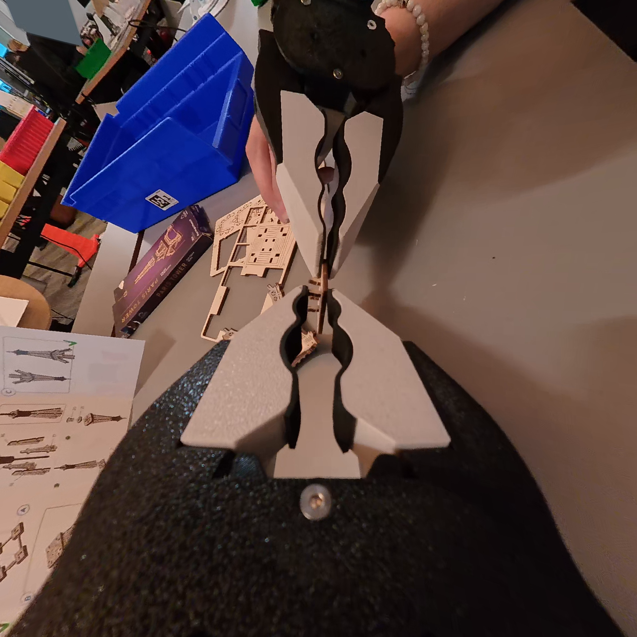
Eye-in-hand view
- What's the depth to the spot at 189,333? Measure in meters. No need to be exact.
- 0.31 m
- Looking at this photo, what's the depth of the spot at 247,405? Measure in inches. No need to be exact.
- 3 in
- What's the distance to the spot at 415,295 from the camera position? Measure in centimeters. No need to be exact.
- 19 cm
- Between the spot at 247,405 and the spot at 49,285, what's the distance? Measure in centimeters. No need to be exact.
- 454 cm
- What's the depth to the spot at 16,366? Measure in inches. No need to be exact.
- 10 in
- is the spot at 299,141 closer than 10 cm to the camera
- nope
